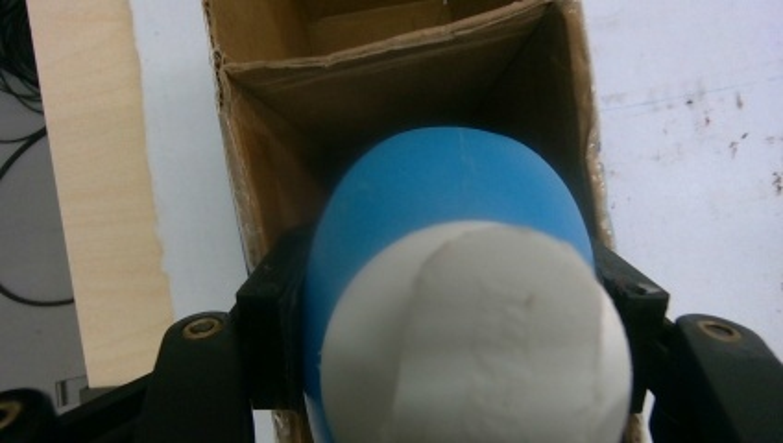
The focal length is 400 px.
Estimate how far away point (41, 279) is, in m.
0.96
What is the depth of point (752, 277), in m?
0.26
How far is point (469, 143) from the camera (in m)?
0.08
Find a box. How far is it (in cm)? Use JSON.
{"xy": [344, 71], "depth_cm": 12.4}
